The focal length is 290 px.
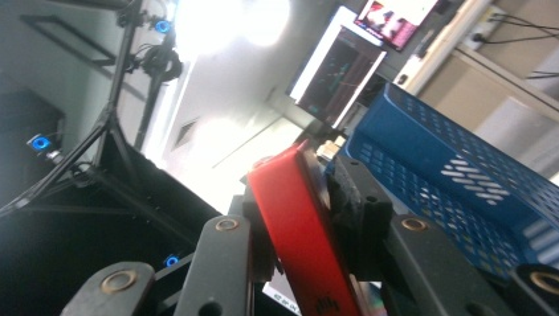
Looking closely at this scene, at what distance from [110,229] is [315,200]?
6.127 ft

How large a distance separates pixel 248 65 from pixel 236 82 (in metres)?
0.272

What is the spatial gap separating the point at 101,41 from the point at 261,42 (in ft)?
6.803

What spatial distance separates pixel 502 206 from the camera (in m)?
0.398

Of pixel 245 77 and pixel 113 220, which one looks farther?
pixel 245 77

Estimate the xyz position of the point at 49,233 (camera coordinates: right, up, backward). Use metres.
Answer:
(-1.170, -0.384, -1.451)

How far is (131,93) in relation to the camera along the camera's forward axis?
195.2 cm

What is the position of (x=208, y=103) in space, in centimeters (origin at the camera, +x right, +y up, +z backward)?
(-87.5, 67.2, -355.8)

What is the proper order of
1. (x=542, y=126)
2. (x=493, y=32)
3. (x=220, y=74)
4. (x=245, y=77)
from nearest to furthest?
(x=493, y=32) < (x=542, y=126) < (x=220, y=74) < (x=245, y=77)

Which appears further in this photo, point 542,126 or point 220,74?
point 220,74

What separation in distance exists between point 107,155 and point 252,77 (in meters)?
2.704

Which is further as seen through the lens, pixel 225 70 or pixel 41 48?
pixel 225 70

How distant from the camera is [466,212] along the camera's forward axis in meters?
0.391

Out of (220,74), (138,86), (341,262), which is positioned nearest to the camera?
(341,262)

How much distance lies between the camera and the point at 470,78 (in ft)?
4.417

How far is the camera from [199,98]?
3.268 m

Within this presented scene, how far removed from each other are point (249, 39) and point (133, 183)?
2.357 meters

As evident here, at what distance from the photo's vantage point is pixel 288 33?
4091mm

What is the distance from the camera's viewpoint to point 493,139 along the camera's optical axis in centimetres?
181.5

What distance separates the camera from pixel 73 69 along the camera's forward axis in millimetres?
2020

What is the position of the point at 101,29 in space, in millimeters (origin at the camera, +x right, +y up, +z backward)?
(-1229, 887, -1972)

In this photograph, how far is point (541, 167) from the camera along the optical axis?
132.7cm

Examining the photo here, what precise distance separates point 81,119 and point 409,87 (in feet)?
7.556
